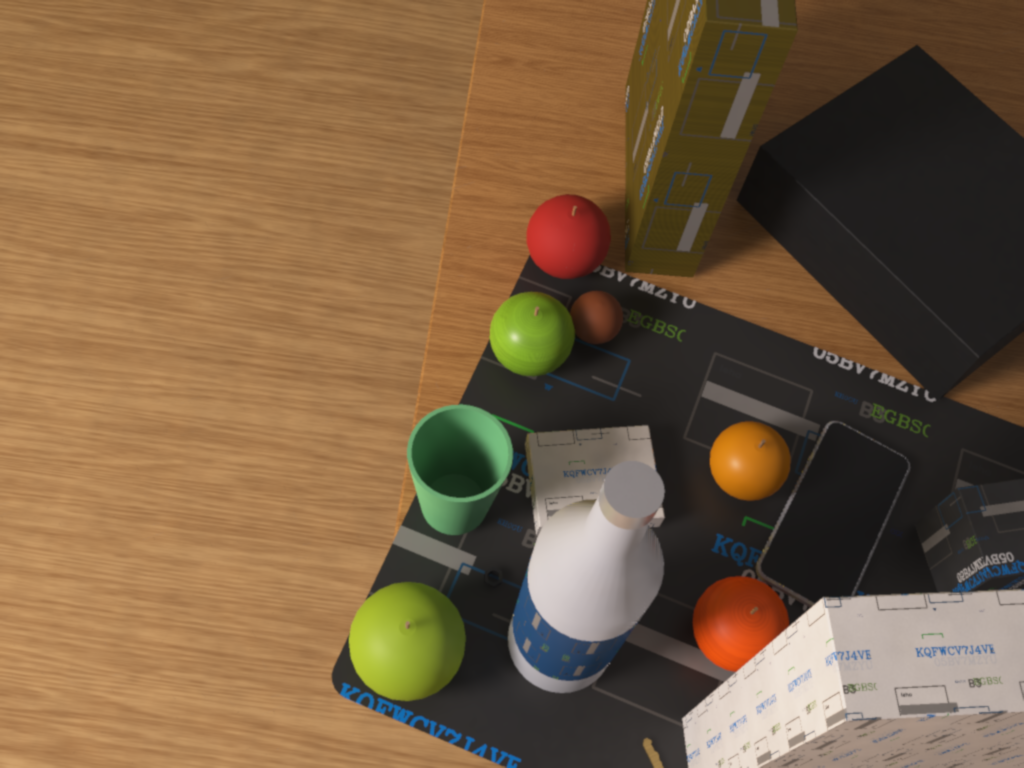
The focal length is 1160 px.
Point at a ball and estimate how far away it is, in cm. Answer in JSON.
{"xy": [596, 317], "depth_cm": 91.0}
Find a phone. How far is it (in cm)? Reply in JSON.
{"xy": [833, 516], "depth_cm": 88.6}
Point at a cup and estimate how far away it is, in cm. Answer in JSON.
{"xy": [458, 466], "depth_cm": 87.0}
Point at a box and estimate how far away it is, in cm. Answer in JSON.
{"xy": [694, 119], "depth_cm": 80.0}
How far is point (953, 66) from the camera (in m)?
1.116
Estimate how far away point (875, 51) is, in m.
1.117
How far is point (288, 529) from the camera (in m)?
1.685
